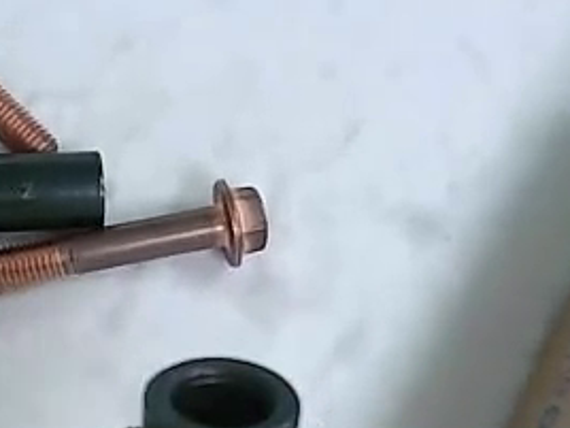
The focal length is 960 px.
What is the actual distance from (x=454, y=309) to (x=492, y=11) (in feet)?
0.273

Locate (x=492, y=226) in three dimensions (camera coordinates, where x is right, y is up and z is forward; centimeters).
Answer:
(5.1, -0.3, 24.1)

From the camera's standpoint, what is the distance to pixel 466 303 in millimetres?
232

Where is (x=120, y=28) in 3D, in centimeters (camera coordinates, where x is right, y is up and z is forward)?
(-4.0, 4.5, 24.0)

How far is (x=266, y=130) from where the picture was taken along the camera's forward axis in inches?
9.35

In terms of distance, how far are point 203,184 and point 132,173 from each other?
0.055 ft

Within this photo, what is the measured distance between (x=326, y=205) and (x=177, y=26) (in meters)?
0.058

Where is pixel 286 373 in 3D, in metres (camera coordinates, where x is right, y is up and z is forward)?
(0.000, -0.036, 0.216)

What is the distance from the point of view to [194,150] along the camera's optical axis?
0.759 feet

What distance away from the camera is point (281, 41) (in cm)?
24.7

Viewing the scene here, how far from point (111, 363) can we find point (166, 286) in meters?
0.022

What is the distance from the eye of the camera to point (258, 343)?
0.713ft

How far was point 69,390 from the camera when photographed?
20.4 cm

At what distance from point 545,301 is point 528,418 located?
37 mm

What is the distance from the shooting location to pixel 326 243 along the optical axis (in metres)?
0.230

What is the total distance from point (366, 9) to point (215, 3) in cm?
3.9

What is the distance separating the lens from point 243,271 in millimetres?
223

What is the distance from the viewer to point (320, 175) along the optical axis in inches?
9.29
